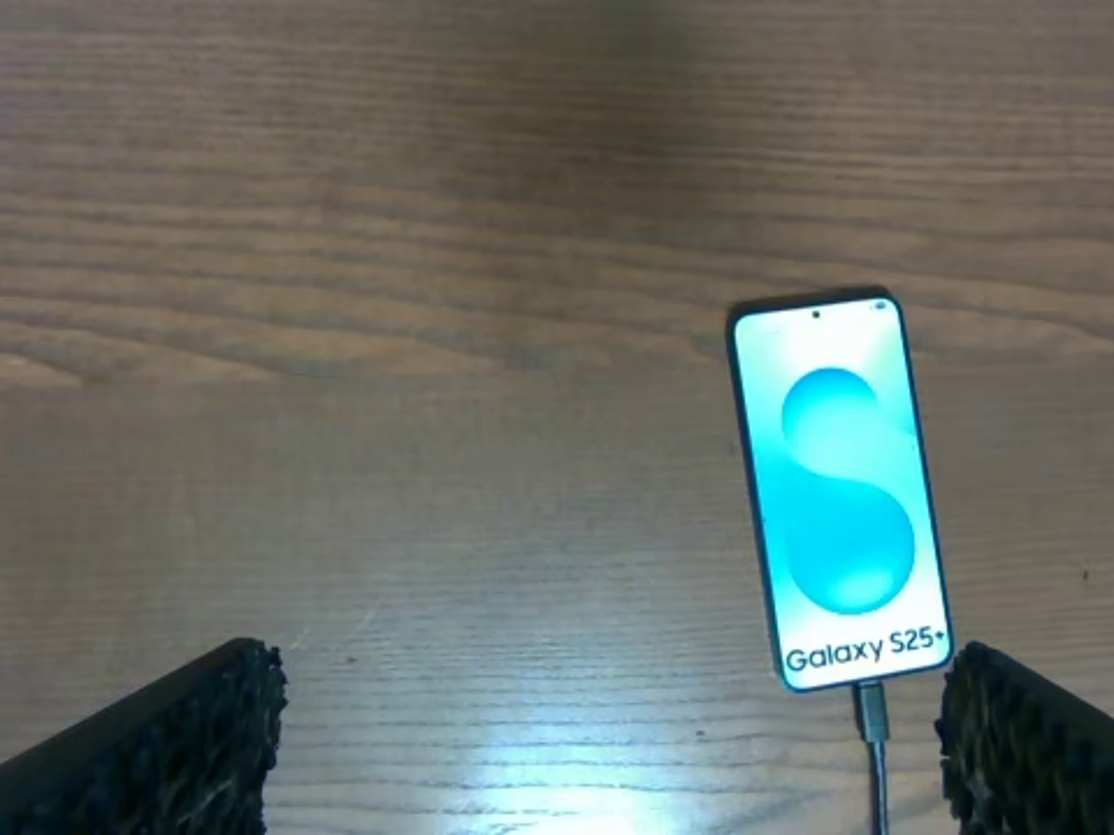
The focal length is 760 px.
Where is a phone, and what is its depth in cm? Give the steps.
Pixel: (822, 360)
Edges: (809, 295), (868, 678)
Apparent size = sqrt((868 - 809)**2 + (678 - 295)**2) = 388 px
True size ~ 16.1 cm
Depth = focal length * true size / apparent size = 760 * 16.1 / 388 = 31.5 cm
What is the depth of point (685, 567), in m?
0.31
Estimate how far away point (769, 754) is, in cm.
31.0
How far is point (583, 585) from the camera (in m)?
0.31
